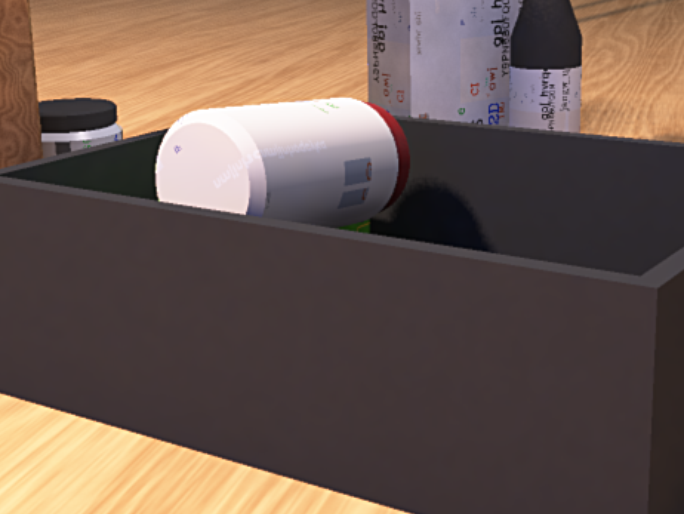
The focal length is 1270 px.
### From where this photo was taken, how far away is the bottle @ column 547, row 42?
~102.7 centimetres.

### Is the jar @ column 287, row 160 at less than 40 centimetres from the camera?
No.

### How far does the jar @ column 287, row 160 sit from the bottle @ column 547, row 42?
~44.3 centimetres.

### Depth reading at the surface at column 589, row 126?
~140.6 centimetres.

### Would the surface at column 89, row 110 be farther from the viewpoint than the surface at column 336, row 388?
Yes.

